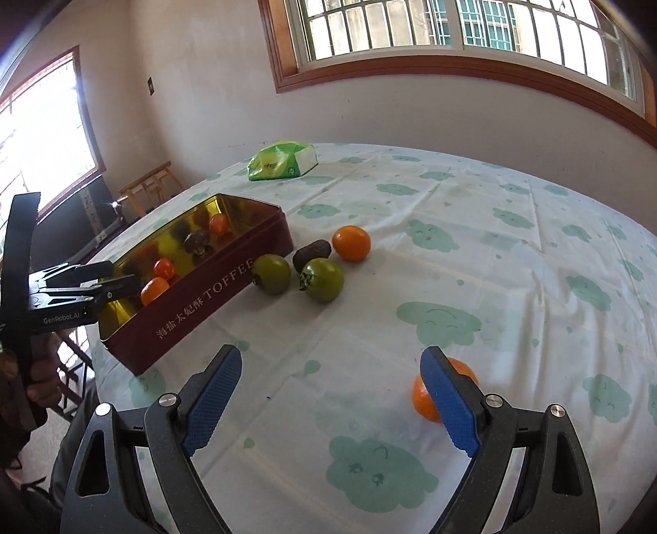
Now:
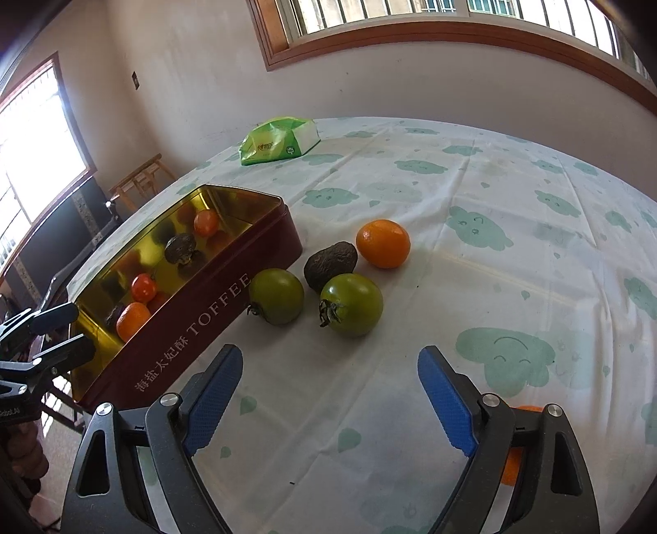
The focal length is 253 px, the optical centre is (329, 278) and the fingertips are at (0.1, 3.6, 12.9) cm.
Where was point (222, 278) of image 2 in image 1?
[231, 261]
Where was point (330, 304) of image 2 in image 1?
[307, 276]
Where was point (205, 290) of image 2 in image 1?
[217, 269]
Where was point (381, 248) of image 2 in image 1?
[348, 245]
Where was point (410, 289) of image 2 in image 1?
[368, 275]
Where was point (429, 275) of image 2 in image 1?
[384, 266]
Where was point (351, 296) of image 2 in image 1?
[321, 271]
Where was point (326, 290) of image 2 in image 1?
[305, 268]
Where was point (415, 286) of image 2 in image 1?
[372, 273]
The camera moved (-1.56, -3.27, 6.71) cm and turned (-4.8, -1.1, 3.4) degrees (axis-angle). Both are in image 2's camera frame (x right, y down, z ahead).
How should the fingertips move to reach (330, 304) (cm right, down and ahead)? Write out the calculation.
In image 1: (307, 276)
Lens distortion: small
Corrected for the turn = (307, 276) rotated by (4.8, 1.1, -3.4) degrees = (311, 256)
Parallax in y = 256 - 304 = -48 px
Pixels from centre = 256 - 278 = -22 px
Depth = (focal length × move down - pixels from centre × move ahead) / parallax = (253 × (-3.27) - (-22) × 6.71) / (-48) = (-827.31 - (-147.62)) / (-48) = -679.69 / (-48) = 14.2 cm
Right of the camera = (x - centre x) × depth / focal length = (330 - 329) × 14.2 / 253 = 0.1 cm
Down from the camera = (y - centre y) × depth / focal length = (304 - 278) × 14.2 / 253 = 1.5 cm
Offset = (right, down, depth) - fingertips = (0.1, 1.5, 14.2) - (0.1, 3.6, 12.9) = (0.0, -2.1, 1.3) cm
Between the fingers? no
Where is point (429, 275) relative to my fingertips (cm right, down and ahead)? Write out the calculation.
In image 1: (384, 266)
Lens distortion: too large to triangulate
Depth ≈ 17.1 cm
Right of the camera ≈ 7.1 cm
Down from the camera ≈ -0.2 cm
Offset = (right, down, depth) - fingertips = (7.1, -0.2, 17.1) - (0.1, 3.6, 12.9) = (7.0, -3.8, 4.2) cm
Between the fingers? no
